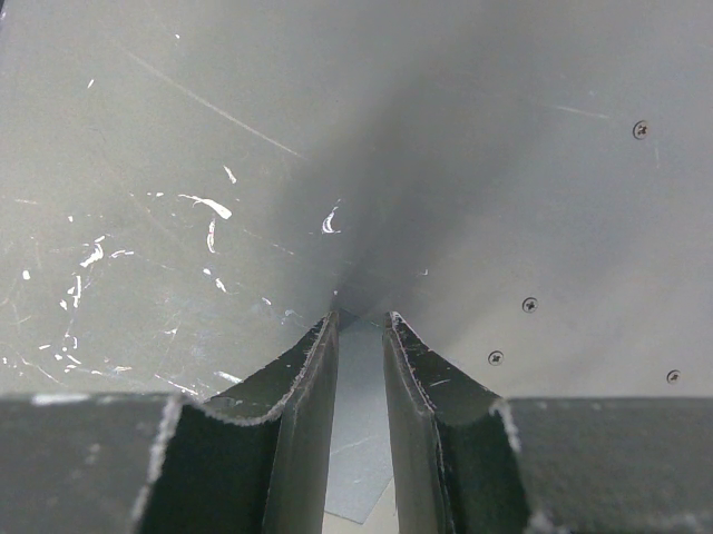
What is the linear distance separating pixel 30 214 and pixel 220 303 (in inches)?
2.39

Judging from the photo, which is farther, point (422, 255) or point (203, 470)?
point (422, 255)

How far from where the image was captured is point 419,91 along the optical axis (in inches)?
5.07

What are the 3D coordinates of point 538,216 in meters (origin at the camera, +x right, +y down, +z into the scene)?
(0.059, -0.018, 0.144)

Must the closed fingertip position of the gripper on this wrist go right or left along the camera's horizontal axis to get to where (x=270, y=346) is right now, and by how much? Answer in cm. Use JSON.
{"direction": "left", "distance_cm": 3.0}

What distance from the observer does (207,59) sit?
0.121 meters

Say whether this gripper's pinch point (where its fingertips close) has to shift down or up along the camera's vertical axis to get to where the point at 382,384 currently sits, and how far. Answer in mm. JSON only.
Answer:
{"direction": "down", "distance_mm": 25}

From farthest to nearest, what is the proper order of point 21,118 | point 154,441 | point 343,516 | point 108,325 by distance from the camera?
point 343,516, point 108,325, point 21,118, point 154,441

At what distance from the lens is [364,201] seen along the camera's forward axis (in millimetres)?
137

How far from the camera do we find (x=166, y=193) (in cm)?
13.1

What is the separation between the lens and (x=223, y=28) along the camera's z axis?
0.119 metres

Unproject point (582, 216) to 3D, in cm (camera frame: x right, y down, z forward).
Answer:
(7.4, -1.8, 14.5)

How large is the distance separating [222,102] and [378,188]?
2.05 inches

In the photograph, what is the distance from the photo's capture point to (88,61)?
0.385 feet

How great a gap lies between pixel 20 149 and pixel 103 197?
0.024 metres

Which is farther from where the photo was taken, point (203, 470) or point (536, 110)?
point (536, 110)

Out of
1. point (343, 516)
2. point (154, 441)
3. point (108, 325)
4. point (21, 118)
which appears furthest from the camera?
point (343, 516)

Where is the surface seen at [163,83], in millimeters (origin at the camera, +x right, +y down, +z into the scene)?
(-56, -52, 121)

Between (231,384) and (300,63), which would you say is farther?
(231,384)

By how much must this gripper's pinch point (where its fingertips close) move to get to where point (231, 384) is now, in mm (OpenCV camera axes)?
(-44, 23, 2)

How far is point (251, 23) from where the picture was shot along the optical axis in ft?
0.390

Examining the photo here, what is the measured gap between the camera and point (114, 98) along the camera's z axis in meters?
0.121

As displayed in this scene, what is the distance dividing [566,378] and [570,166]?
0.079 meters

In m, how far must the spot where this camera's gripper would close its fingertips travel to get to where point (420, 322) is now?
0.022

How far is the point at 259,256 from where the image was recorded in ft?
0.457

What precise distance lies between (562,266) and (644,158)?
4.3 centimetres
